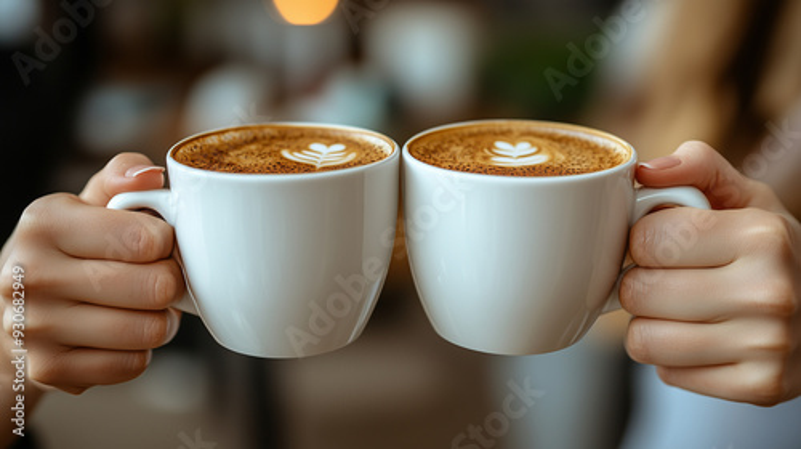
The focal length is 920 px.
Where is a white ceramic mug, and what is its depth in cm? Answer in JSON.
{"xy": [521, 247], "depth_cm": 31.9}
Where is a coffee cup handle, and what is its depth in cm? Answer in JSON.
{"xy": [167, 215], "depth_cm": 34.0}
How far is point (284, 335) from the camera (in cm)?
34.0
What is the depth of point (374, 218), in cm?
33.2
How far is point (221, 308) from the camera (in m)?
0.337
